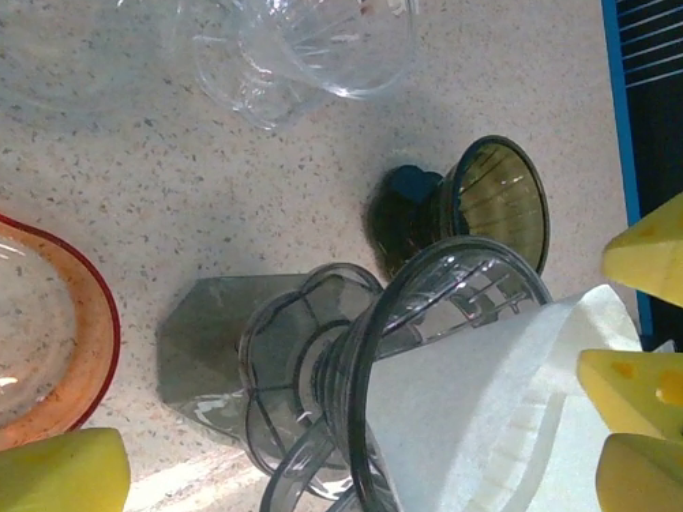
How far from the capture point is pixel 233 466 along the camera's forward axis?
0.296 meters

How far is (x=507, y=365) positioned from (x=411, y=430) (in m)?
0.029

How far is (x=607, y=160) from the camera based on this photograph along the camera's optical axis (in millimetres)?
623

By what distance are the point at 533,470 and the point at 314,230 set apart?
212 millimetres

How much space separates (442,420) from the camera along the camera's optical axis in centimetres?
12.8

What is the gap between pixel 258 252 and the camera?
316 mm

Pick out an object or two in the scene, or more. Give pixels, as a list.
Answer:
- filter (503,429)
- dripper (381,347)

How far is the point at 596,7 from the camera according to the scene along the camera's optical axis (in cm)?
63.1

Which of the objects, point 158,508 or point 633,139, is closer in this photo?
point 158,508

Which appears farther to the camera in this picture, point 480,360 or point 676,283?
point 676,283

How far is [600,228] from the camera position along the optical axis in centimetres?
60.0

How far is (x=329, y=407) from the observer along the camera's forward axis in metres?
0.163

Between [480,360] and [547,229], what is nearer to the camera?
[480,360]

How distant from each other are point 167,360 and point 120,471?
192 millimetres

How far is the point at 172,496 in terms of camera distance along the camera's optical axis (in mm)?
274

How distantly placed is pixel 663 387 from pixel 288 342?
0.127 m

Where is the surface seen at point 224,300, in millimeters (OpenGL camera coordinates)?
(-66, -25, -300)

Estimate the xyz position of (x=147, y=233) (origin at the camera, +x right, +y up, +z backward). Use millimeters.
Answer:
(-100, 11, -276)
